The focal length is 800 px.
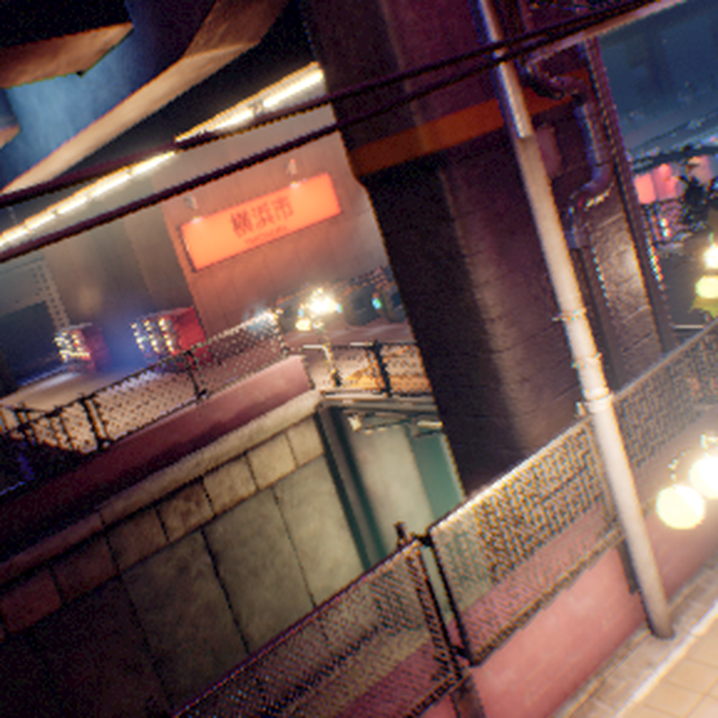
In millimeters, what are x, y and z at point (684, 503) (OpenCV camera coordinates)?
(2121, 962, 5872)

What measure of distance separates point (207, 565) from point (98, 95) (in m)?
9.96

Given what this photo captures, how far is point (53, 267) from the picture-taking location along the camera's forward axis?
33924 millimetres

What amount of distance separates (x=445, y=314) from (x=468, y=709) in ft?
14.9

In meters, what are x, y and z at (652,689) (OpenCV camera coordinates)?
(2.37, 2.77, 7.32)

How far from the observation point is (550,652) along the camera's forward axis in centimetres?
726

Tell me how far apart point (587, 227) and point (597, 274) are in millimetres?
797

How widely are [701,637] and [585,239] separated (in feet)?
14.2

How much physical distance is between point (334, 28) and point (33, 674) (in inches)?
498

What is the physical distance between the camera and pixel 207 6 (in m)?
9.45

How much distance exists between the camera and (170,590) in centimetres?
1635

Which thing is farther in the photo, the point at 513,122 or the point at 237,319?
the point at 237,319

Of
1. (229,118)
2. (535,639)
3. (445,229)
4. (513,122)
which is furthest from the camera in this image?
(229,118)

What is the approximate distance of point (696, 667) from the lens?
293 inches

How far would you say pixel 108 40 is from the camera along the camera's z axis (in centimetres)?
1112

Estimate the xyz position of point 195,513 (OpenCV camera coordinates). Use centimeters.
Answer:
(-360, 328, 1672)

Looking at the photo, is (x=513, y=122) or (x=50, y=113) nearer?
(x=513, y=122)

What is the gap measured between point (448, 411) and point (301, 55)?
515cm

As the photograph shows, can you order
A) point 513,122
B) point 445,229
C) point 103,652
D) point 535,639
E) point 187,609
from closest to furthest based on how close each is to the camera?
point 513,122
point 535,639
point 445,229
point 103,652
point 187,609

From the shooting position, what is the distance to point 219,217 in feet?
86.6

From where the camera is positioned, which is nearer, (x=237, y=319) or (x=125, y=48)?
(x=125, y=48)

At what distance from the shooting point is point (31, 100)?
14.0 meters

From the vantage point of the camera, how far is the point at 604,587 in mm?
7779
